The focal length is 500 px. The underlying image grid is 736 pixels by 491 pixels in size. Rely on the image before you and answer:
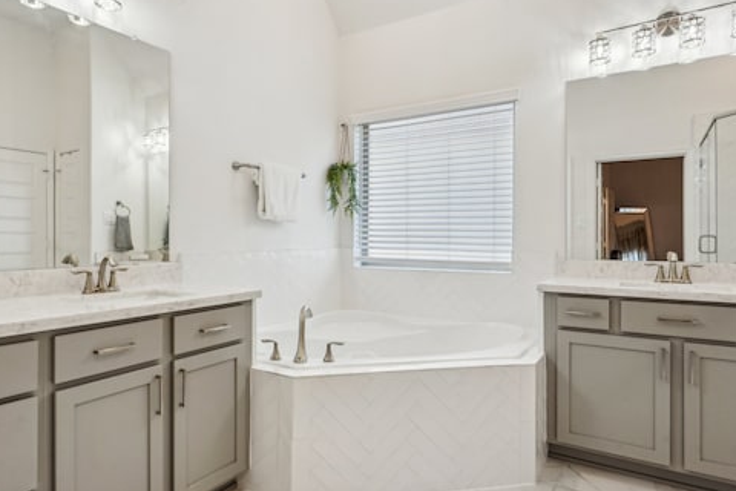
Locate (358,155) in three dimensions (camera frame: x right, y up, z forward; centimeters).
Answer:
(-8, 67, 370)

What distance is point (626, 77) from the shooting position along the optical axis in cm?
291

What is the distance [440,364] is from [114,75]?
1.94m

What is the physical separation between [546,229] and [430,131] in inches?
40.2

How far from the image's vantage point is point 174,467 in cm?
175

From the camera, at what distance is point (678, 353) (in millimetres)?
2291

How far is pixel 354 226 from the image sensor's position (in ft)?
12.2

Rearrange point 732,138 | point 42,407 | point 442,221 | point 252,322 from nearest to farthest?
point 42,407 < point 252,322 < point 732,138 < point 442,221

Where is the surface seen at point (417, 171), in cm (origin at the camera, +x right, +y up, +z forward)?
(34, 52, 354)

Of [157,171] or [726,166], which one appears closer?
[157,171]

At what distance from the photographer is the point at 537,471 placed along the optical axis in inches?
91.6

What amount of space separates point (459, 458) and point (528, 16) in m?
2.58

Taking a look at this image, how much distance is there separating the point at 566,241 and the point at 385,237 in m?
1.20

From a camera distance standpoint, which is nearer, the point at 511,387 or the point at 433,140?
the point at 511,387

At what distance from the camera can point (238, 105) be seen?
2.80 meters

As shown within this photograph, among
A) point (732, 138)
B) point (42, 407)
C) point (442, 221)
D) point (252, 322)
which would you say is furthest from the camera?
point (442, 221)

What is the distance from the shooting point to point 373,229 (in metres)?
3.69

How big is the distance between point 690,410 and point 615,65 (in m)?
1.86

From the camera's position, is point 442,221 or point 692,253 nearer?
point 692,253

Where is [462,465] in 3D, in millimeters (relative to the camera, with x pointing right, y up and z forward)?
(411, -974, 2244)

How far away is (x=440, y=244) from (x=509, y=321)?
670 mm

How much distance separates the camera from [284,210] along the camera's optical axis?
2.97 m

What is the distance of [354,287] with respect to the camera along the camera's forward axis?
145 inches
